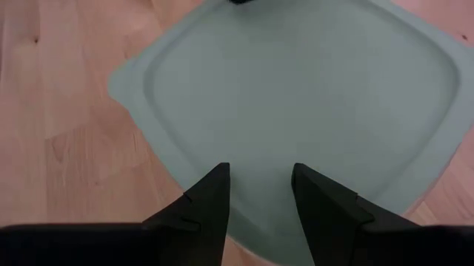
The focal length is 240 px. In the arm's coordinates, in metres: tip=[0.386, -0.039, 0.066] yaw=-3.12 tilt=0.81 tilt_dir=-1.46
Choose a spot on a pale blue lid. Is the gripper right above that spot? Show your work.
Pale blue lid: pixel (297, 111)
Where the gripper would land: (262, 187)
Gap right in the image ≈ 0.023 m
Gap up in the image ≈ 0.047 m
Image right, in the arm's axes = (cos(yaw), sin(yaw)) = (cos(-3.12), sin(-3.12)) = (-1.000, -0.022)
Image up, in the arm's axes = (-sin(yaw), cos(yaw)) = (0.022, -1.000)
Move = gap right * image right + gap up * image up = 0.023 * (-1.000, -0.022) + 0.047 * (0.022, -1.000) = (-0.022, -0.048) m
Target = tip + move = (0.386, -0.039) + (-0.022, -0.048) = (0.364, -0.087) m
Length of the move = sqrt((-0.022)^2 + (-0.048)^2) = 0.053 m
Lined up (within 0.02 m)? 0.053 >= 0.02, so no
